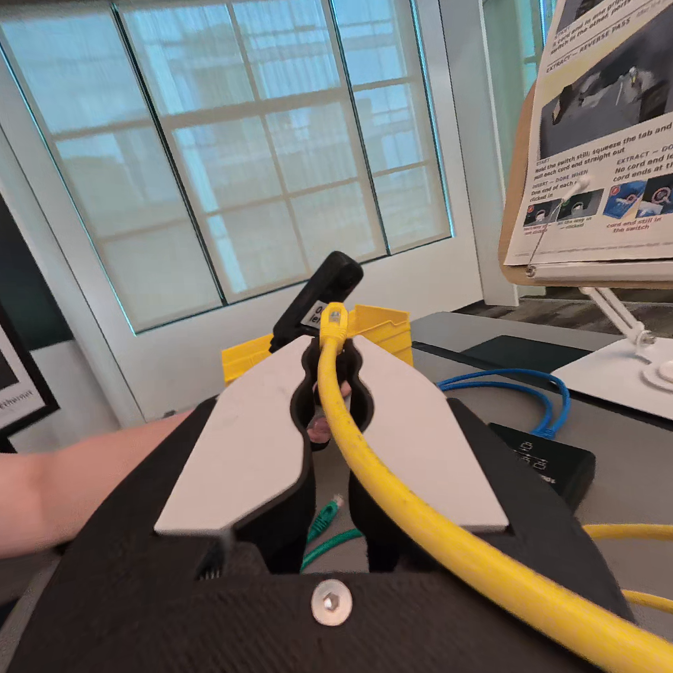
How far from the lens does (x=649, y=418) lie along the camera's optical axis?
314 millimetres

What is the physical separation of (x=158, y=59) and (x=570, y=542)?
134.52 inches

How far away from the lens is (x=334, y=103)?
3.00 metres

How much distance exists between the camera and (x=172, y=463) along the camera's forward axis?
7.5cm

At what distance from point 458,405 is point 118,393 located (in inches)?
109.98

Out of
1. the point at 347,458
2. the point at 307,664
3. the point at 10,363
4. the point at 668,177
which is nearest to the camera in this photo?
the point at 307,664

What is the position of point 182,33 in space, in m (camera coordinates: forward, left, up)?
(2.596, 1.082, 2.089)

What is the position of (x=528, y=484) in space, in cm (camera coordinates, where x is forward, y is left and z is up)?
(7.0, -4.0, -3.1)

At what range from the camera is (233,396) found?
95 mm

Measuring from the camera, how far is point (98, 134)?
98.58 inches

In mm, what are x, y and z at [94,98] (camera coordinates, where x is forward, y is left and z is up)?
(2473, 1636, 1582)

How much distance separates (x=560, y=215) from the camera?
0.36m

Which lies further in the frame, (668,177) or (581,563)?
(668,177)

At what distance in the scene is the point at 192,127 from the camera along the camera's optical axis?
268.6cm

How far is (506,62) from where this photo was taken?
305.3 centimetres

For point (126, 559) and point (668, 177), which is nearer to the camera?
point (126, 559)

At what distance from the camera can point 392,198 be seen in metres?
3.27

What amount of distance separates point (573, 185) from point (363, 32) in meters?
3.50

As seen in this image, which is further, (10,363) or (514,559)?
(10,363)

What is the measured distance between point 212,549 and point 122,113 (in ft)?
10.74

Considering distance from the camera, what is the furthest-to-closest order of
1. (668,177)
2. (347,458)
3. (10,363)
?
(10,363) → (668,177) → (347,458)

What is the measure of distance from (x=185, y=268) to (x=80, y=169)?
0.89 metres

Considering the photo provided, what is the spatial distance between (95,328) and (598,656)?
116.51 inches
